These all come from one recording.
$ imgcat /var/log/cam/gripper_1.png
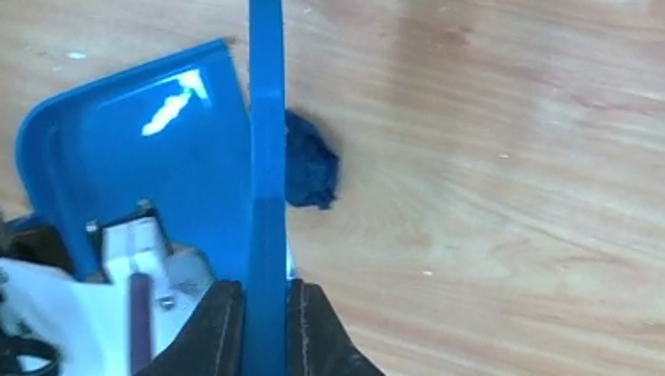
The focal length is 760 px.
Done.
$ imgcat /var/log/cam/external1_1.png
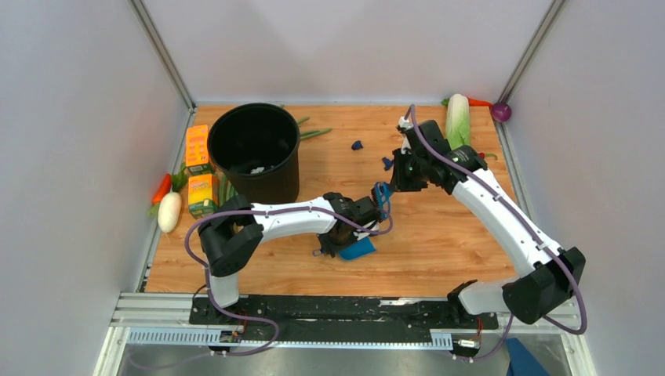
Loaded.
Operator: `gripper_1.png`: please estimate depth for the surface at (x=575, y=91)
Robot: 31.9 centimetres
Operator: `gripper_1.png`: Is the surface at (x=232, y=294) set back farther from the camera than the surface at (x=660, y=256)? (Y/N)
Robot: N
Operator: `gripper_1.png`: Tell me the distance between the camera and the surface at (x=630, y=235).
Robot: 33.0 centimetres
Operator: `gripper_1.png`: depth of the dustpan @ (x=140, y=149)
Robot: 36.3 centimetres
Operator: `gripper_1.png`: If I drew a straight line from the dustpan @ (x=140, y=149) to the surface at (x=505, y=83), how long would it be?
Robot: 17.1 centimetres
